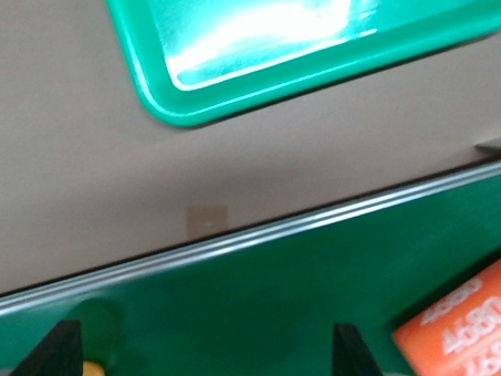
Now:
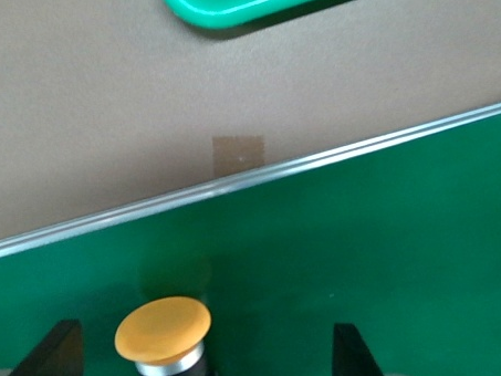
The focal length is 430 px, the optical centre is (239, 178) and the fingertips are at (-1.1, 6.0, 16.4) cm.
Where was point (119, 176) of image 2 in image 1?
[109, 237]
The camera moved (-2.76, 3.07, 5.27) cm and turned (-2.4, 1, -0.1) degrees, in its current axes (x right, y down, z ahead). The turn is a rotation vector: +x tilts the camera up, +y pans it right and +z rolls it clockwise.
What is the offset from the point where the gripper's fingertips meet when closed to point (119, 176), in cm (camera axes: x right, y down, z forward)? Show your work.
Match in image 1: (109, 237)
Lens distortion: small
With the camera's turn undone = (109, 237) rotated by (2.4, -1, 0.1) degrees = (101, 219)
Parallax in y = 219 - 176 = 43 px
Pixels from centre = 219 - 178 = 41 px
Depth = (focal length * move down - pixels from centre * move ahead) / parallax = (430 * 3.07 - 41 * 5.27) / 43 = (1320.1 - 216.07) / 43 = 1104.03 / 43 = 25.7 cm
Right of the camera = (x - centre x) * depth / focal length = (119 - 239) * 25.7 / 430 = -7.2 cm
Down from the camera = (y - centre y) * depth / focal length = (176 - 178) * 25.7 / 430 = -0.1 cm
From the fingertips = (right, down, depth) - fingertips = (-7.2, -0.1, 25.7) - (-1.1, 6.0, 16.4) = (-6.1, -6.1, 9.3) cm
Would closing now pinch that exact spot? no
